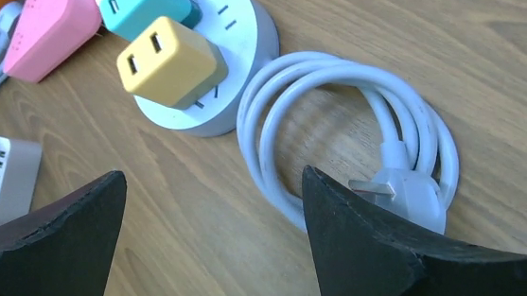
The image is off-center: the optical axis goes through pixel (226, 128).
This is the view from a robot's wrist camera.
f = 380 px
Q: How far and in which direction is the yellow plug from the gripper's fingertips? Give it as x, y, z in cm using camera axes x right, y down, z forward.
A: (-2.2, -5.1, 3.1)
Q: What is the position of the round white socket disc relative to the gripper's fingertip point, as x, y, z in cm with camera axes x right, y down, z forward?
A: (1.6, -7.9, 6.1)
